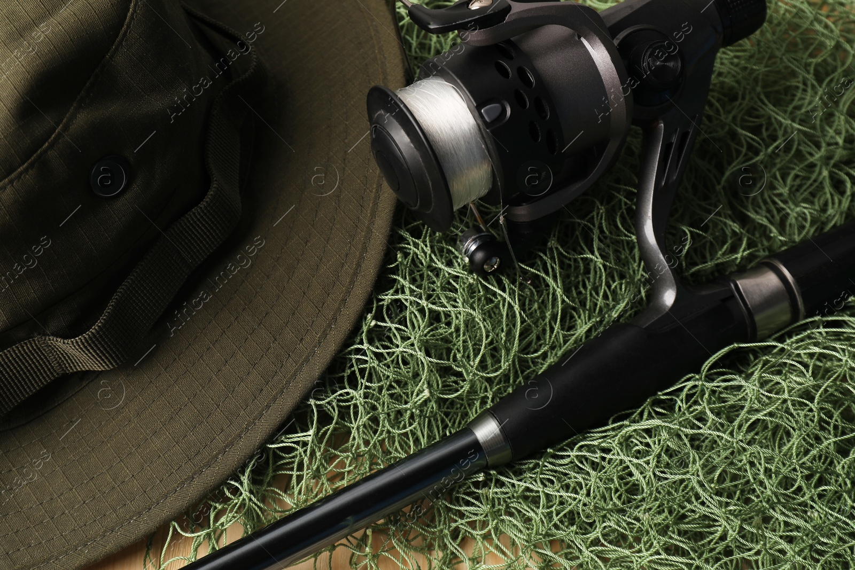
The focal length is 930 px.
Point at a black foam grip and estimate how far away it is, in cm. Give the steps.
Pixel: (613, 376)
Endpoints: (503, 430), (739, 314)
Size in pixels = √((739 - 503)² + (430 - 314)²) = 263 px
True size ≈ 10.0 cm
Depth = focal length × true size / size in pixels = 930 × 10.0 / 263 = 35.4 cm
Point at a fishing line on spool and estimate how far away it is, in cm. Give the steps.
Pixel: (451, 137)
Endpoints: (424, 78), (481, 196)
Size in pixels = √((481 - 424)² + (196 - 78)²) = 131 px
True size ≈ 4.5 cm
Depth = focal length × true size / size in pixels = 930 × 4.5 / 131 = 31.9 cm
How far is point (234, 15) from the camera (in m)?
0.402
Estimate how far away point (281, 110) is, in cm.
38.9
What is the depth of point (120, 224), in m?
0.323
